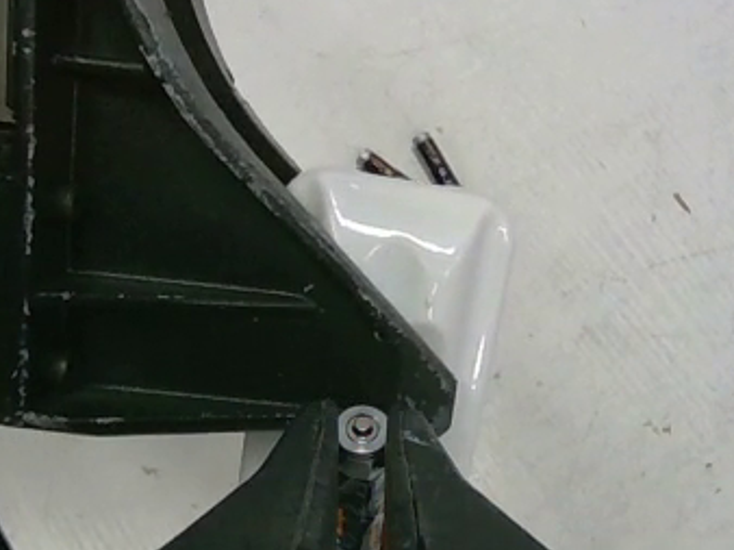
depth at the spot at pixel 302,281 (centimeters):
15.6
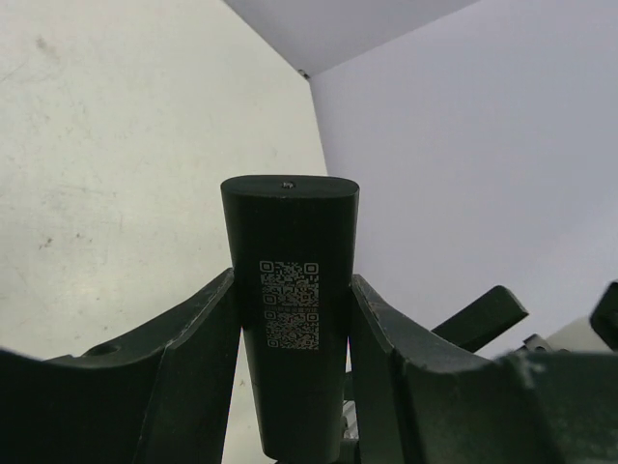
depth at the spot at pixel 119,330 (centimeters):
32.2
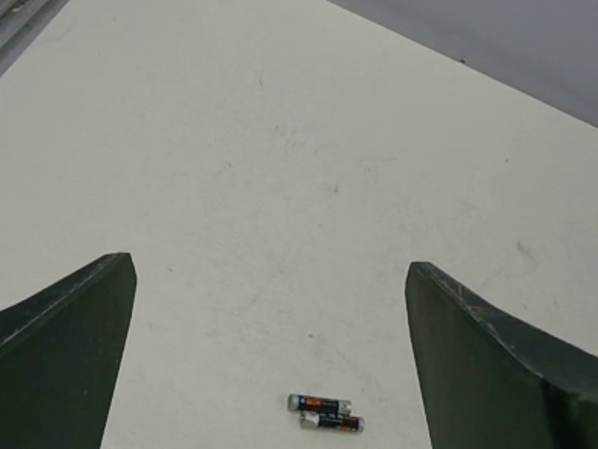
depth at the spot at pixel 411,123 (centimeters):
62.1
